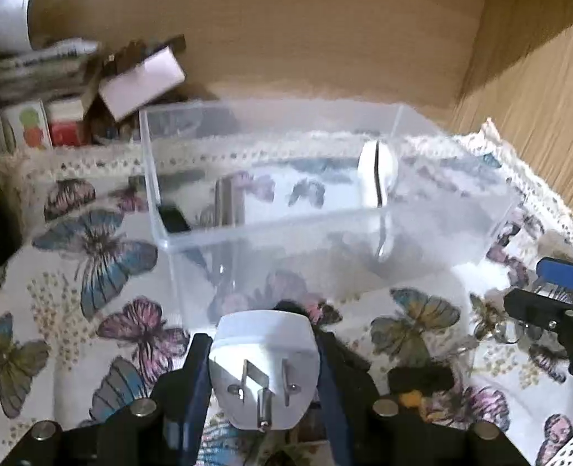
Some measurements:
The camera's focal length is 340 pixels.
what is distance between pixel 46,373 and pixel 424,462
Answer in centimeters. Answer in JSON.
Answer: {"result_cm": 18.1}
Depth to pixel 304,282, please. Answer in centimeters. Answer in JSON.
Answer: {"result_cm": 18.7}
What's the camera depth reading for pixel 527,172? Answer in centimeters. Answer in JSON.
Answer: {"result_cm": 36.9}
Pixel 484,76: less than 100 centimeters from camera? Answer in JSON.
Answer: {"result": true}
Pixel 230,165 — depth? Answer in centimeters. Answer in JSON.
Answer: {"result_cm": 31.3}
